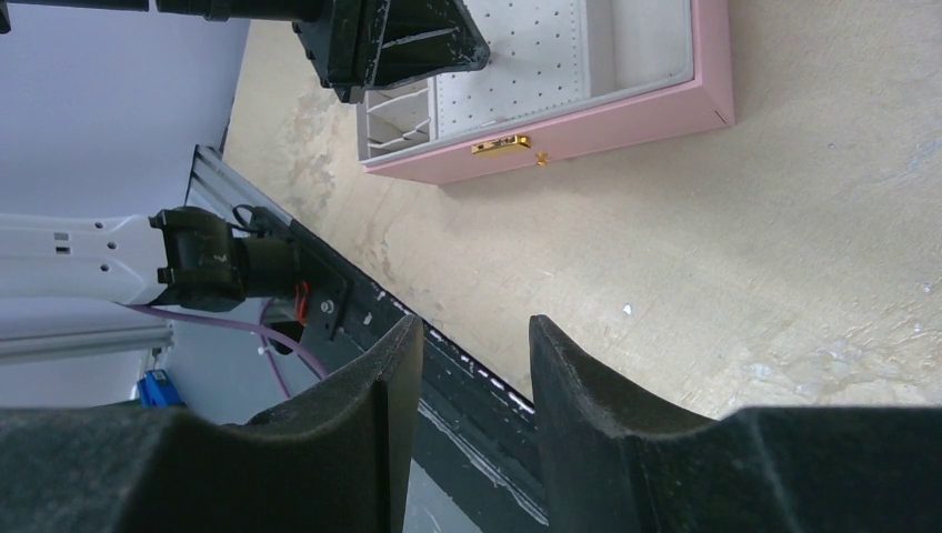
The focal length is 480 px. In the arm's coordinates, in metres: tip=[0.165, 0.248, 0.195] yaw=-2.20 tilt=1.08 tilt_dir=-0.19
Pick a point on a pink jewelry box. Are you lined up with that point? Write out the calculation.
Pink jewelry box: at (607, 77)
Going straight down, the gripper lands at: (664, 305)
Gap right in the image ≈ -0.009 m
Gap up in the image ≈ 0.122 m
Image right, in the arm's axes = (cos(yaw), sin(yaw)) = (cos(-2.20), sin(-2.20)) = (-0.589, -0.808)
Image up, in the arm's axes = (-sin(yaw), cos(yaw)) = (0.808, -0.589)
Move = gap right × image right + gap up × image up = -0.009 × (-0.589, -0.808) + 0.122 × (0.808, -0.589) = (0.104, -0.065) m
New position = tip + move = (0.165, 0.248) + (0.104, -0.065) = (0.269, 0.183) m
Length of the move = √(0.104² + (-0.065)²) = 0.123 m
Lined up (within 0.02 m)? 0.123 ≥ 0.02, so no
